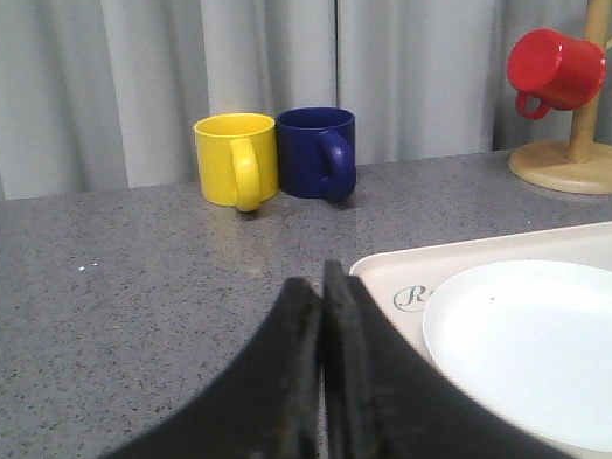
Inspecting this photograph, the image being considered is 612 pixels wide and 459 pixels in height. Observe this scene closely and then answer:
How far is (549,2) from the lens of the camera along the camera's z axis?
673 mm

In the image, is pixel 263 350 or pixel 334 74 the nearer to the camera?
pixel 263 350

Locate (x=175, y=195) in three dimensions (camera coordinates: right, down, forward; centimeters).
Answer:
(-14.8, -3.9, 65.6)

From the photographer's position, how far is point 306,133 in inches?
23.26

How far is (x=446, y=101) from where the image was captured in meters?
0.695

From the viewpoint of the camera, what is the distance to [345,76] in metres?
0.660

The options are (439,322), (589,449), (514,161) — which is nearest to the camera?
(589,449)

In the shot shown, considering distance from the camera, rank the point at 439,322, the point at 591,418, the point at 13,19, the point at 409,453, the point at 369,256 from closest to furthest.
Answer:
the point at 409,453 → the point at 591,418 → the point at 439,322 → the point at 369,256 → the point at 13,19

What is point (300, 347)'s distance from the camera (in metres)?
0.090

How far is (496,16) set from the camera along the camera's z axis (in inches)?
25.78

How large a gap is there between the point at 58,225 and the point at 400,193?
36.1 centimetres

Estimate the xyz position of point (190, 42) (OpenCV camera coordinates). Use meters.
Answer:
(-0.131, -0.213, 0.644)

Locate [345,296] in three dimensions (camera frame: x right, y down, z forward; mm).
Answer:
(7, 12, 108)

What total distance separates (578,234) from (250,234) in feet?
0.989

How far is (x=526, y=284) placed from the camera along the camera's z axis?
0.442 m

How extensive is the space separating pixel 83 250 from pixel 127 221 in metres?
0.065

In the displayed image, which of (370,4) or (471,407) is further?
(370,4)

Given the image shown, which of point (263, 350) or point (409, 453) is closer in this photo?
point (409, 453)

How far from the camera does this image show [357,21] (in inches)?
24.91

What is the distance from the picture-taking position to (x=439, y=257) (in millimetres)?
494

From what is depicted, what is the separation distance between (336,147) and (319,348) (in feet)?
1.576

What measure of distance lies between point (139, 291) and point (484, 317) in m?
0.272

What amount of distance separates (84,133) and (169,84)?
0.120 metres
